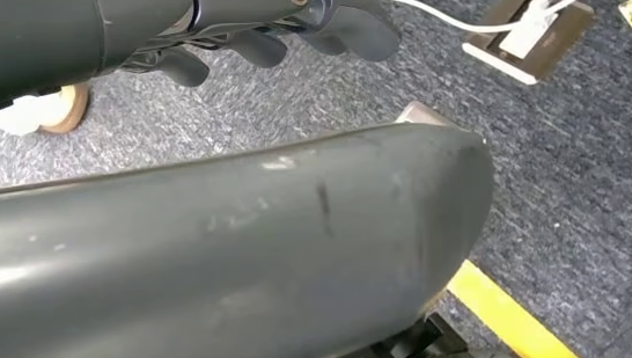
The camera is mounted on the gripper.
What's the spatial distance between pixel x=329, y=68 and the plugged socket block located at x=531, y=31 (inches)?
~9.0 in
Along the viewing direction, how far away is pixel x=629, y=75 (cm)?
~49.9 cm
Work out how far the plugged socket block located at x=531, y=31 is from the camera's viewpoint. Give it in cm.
~53.9 cm
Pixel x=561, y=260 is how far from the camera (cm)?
~50.2 cm
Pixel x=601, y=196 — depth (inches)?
~19.5 in
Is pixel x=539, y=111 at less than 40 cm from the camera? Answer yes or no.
no
